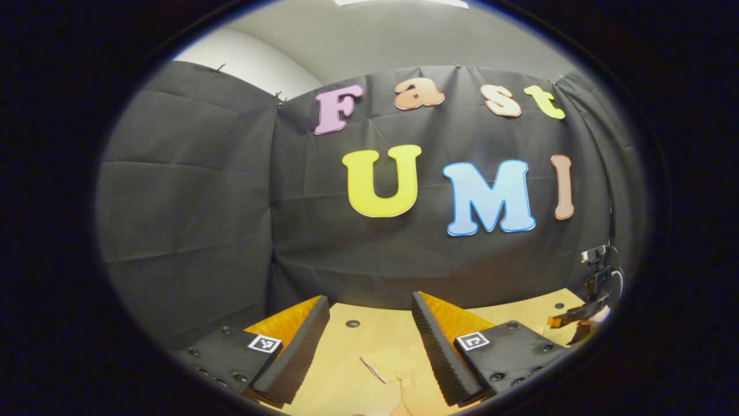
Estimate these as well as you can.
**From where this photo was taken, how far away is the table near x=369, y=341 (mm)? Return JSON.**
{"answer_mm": 520}

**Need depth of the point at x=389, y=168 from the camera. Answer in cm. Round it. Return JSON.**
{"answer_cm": 86}

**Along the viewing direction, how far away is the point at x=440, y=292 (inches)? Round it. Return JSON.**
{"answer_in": 27}

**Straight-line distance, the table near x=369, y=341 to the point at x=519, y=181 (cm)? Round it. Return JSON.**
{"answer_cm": 98}

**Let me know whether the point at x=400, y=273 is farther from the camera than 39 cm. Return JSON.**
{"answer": true}

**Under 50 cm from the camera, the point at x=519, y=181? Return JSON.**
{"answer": false}

